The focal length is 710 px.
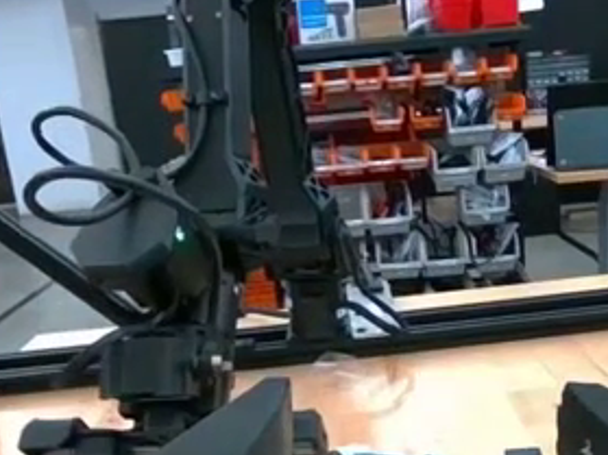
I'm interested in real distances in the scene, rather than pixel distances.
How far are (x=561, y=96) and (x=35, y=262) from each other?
6.057 ft

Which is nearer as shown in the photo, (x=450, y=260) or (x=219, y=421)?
(x=219, y=421)

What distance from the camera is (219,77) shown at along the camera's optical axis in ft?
1.689

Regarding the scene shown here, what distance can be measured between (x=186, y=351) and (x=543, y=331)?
16.57 inches

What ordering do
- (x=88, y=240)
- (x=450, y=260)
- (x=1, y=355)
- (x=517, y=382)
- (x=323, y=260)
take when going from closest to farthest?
(x=88, y=240)
(x=517, y=382)
(x=323, y=260)
(x=1, y=355)
(x=450, y=260)

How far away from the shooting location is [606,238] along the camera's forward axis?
2529 millimetres

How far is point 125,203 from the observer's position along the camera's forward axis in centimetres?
42.9

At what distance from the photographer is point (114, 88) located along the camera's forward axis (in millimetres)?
4866

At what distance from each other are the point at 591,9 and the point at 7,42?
400.2 centimetres

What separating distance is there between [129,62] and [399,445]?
4.682m

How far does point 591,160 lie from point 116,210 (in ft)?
6.592

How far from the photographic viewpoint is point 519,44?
224.0 cm

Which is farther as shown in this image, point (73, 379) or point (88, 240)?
point (73, 379)

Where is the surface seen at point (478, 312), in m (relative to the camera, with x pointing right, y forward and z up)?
(0.185, 0.730, -0.090)

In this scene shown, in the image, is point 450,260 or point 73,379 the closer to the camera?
point 73,379

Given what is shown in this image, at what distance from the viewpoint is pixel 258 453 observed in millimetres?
81

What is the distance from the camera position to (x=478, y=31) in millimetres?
2185

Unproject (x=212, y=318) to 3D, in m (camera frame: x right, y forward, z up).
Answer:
(-0.057, 0.448, -0.058)

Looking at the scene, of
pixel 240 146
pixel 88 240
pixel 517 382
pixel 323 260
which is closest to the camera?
pixel 88 240

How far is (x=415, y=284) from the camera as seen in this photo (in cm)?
223.6

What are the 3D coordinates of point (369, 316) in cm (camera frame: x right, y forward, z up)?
(6.7, 71.3, -9.2)

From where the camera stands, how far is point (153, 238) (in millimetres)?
410

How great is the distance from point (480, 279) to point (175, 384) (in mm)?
2002
